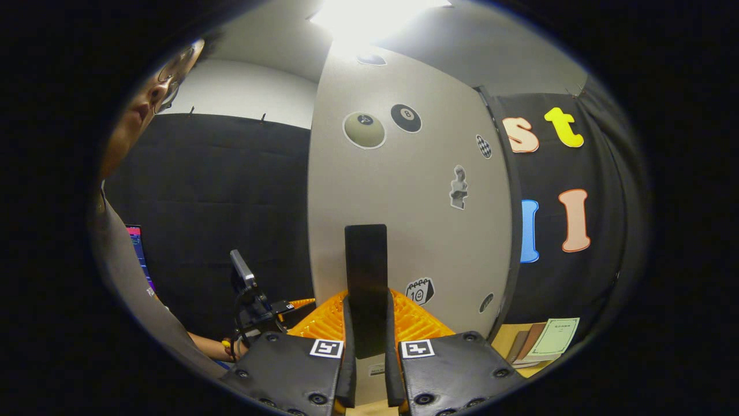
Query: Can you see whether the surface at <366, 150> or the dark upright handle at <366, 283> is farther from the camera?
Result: The surface at <366, 150>.
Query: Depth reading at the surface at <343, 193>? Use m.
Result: About 0.156 metres.
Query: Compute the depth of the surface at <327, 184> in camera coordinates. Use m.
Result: About 0.149 metres.
